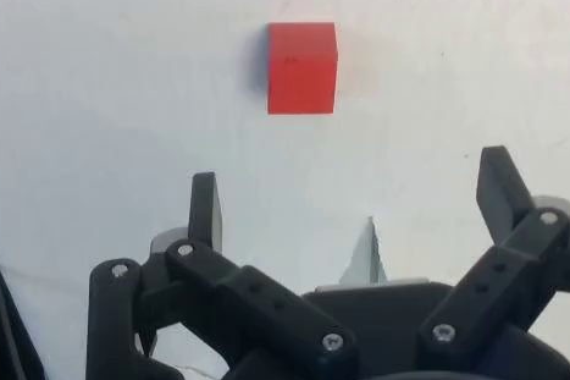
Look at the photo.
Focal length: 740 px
The estimated depth of the red cube at column 302, row 47 from the camera is 0.535 m.
For the red cube at column 302, row 47, the width is 0.048 m.
